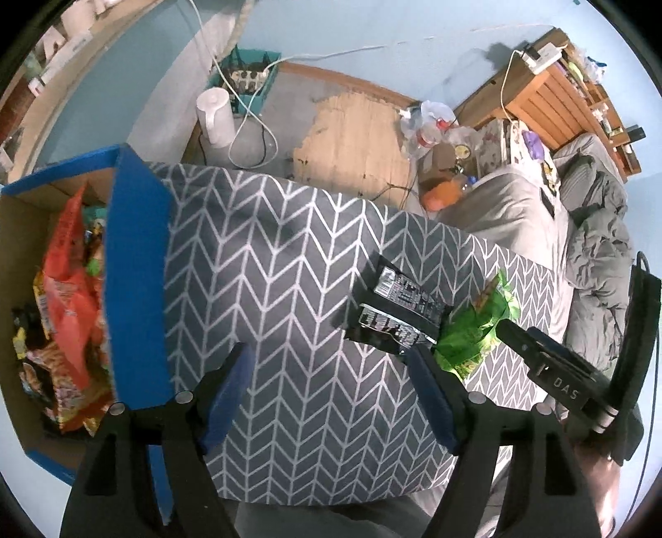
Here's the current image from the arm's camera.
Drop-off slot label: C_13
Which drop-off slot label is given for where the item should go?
The drop-off slot label is C_13.
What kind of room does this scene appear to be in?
It appears to be in a bedroom.
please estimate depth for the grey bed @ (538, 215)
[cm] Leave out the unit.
68.0
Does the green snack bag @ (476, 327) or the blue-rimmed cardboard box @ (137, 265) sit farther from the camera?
green snack bag
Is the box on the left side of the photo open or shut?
Open
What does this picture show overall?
A wide-angle view shows black gripper parts over a patterned cloth with two packets on it, a box of packaged items on the left, and a bedroom in the background.
